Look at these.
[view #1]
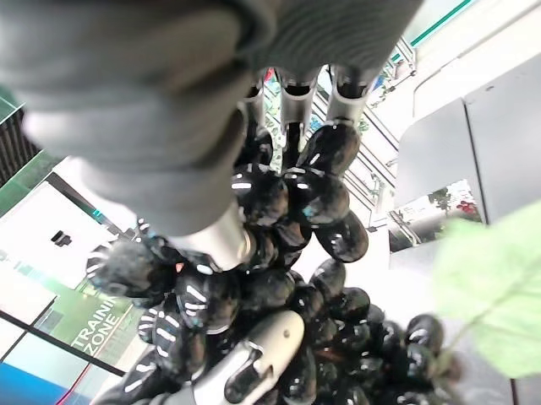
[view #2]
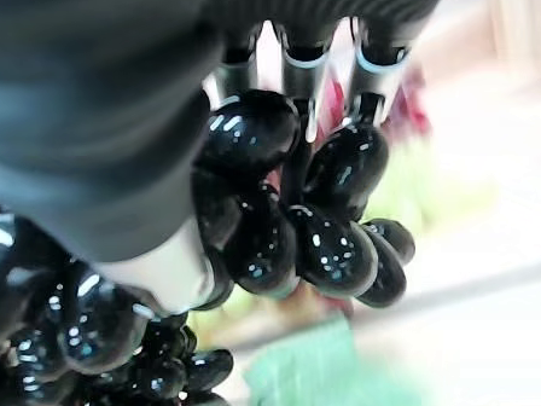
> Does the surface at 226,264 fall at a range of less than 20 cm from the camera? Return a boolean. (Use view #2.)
True
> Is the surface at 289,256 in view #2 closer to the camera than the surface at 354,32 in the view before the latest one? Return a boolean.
False
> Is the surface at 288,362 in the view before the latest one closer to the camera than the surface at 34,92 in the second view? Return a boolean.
False
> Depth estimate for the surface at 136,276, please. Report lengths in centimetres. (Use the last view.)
About 7.8 cm
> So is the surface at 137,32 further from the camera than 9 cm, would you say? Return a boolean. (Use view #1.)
False
